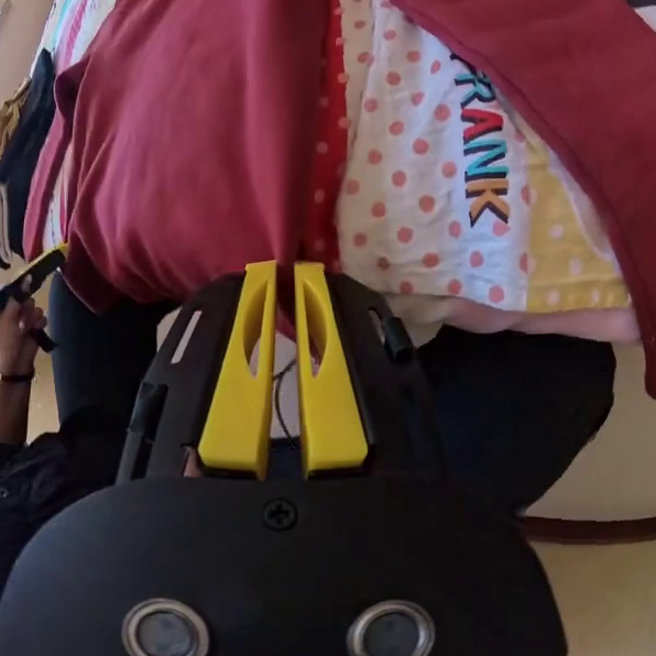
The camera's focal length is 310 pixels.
Prompt: How far is the surface at x=443, y=290 from where the picture was taken? Measure in cm.
Response: 16.1 centimeters

Prompt: How far is the surface at x=376, y=362 from where the picture was taken? Measure in cm.
Response: 8.5 centimeters

Prompt: How far is the surface at x=496, y=124 from where the picture was taken? Measure in cm.
Response: 11.9 centimeters

Prompt: How far is the surface at x=459, y=48 from where the picture was taken? Measure in cm.
Response: 10.8 centimeters

